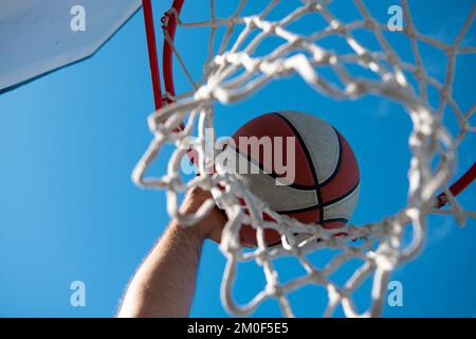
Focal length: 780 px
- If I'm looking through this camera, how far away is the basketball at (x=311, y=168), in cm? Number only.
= 129.2
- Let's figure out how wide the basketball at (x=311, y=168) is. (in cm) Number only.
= 23.9
